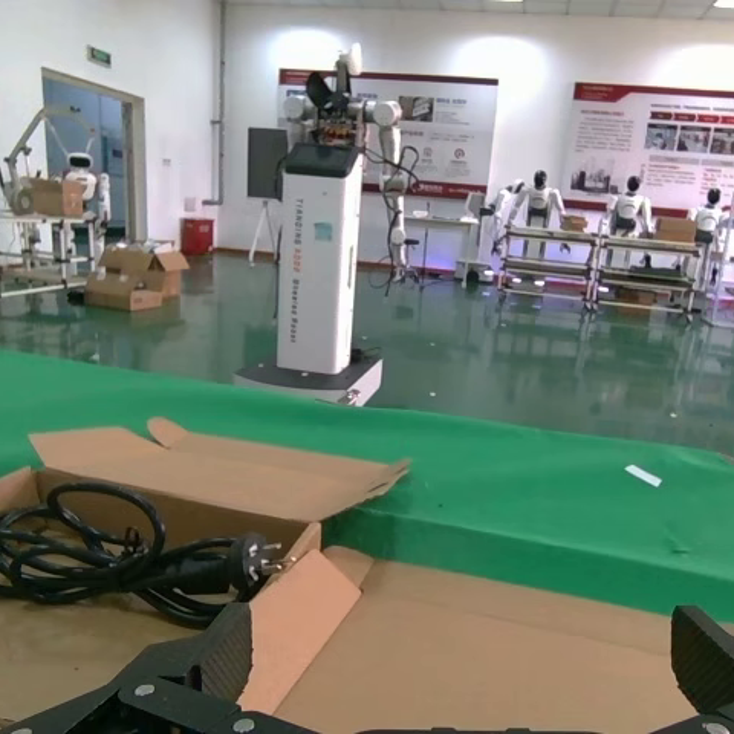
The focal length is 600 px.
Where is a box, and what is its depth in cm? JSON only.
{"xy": [673, 230], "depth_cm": 577.7}
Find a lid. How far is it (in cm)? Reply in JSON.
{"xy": [240, 474], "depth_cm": 58.4}
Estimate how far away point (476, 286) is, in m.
6.395
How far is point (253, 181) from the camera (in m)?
6.616
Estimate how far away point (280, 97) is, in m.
6.566
